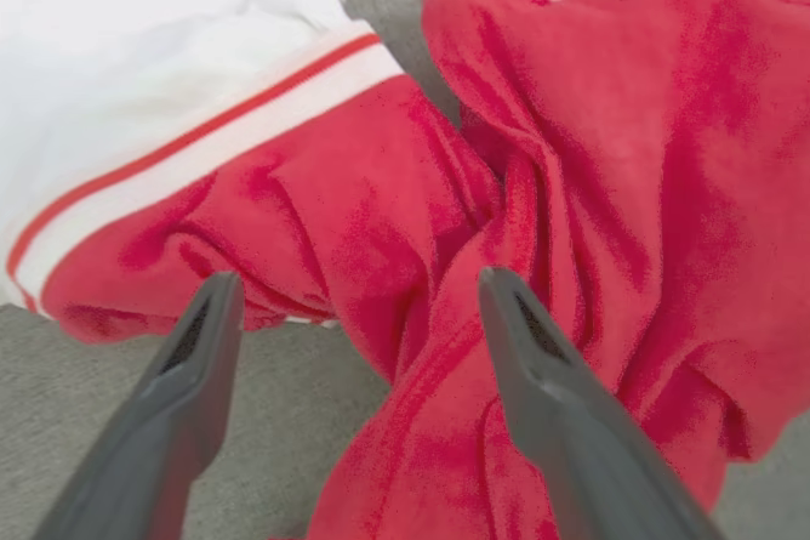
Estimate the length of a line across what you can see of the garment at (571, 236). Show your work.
Real size ≈ 14.4 cm
Edges: (424, 14), (723, 467)
Size in pixels = √((723 - 424)² + (467 - 14)²) = 543 px
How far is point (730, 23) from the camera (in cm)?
14.2
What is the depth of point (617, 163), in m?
0.138
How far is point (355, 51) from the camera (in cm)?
15.6
